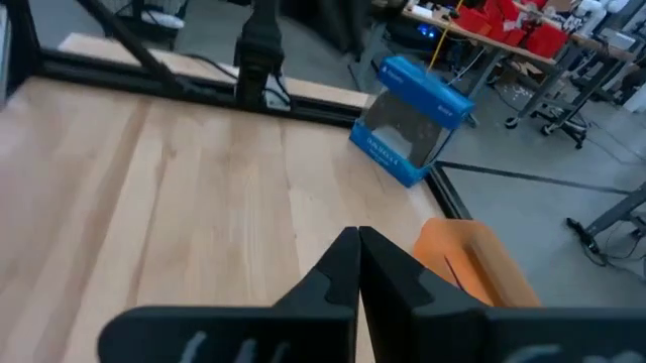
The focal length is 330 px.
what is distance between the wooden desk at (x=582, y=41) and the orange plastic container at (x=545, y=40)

Somewhere around 0.485 m.

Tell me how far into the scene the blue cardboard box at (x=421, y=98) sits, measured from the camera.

0.555 m.

